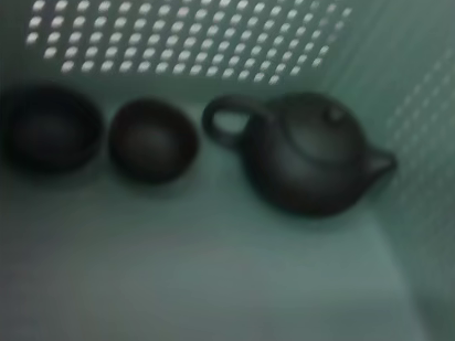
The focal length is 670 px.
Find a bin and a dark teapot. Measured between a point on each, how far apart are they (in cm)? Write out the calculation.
Bin: pixel (188, 1), depth ≈ 34.7 cm
Dark teapot: pixel (298, 156), depth ≈ 37.4 cm
Offset across the image ≈ 9.9 cm
Depth offset = 37.4 - 34.7 = 2.7 cm
Total distance = sqrt(offset across the image^2 + depth offset^2) = sqrt(9.9^2 + 2.7^2) = 10.3 cm
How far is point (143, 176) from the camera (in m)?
0.358
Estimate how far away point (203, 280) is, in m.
0.347
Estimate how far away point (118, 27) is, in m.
0.344
